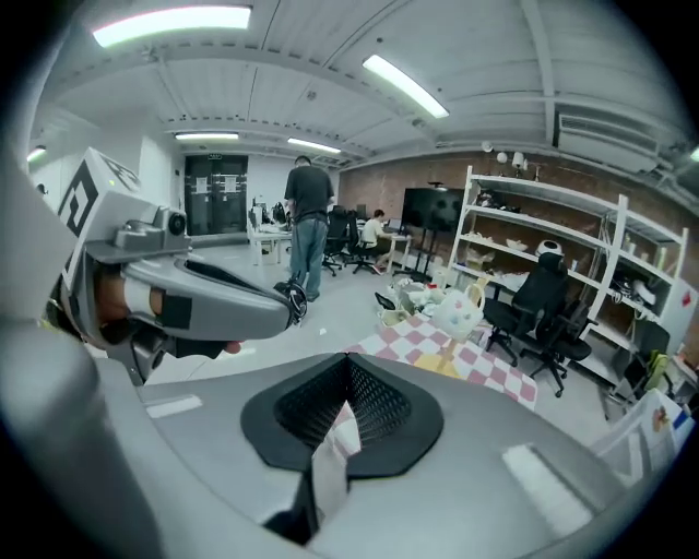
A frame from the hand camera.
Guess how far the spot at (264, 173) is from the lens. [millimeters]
The camera is 3948 millimeters from the spot at (264, 173).

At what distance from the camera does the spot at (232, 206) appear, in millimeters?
Depth: 3914 millimeters.

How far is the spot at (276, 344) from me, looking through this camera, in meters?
1.251 meters.

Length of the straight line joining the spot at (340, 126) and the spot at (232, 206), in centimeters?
About 357.8 centimeters, straight-line.

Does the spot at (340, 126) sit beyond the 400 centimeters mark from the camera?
No.

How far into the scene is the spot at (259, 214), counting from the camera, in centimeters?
Close to 251.8 centimeters.

